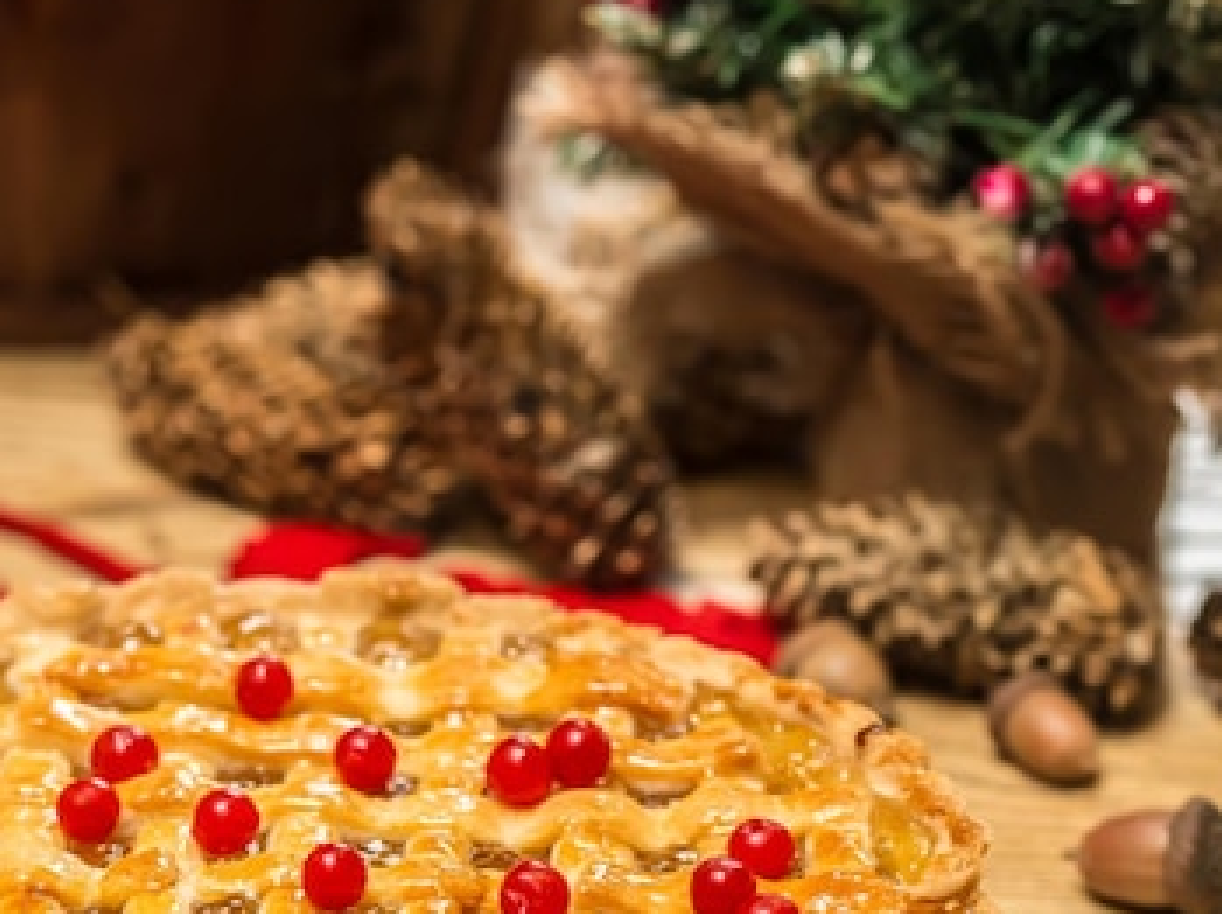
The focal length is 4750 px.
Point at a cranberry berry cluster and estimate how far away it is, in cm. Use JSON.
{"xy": [1090, 232], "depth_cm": 110.6}
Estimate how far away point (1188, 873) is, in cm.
105.3
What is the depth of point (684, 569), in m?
1.197
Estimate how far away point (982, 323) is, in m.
1.124
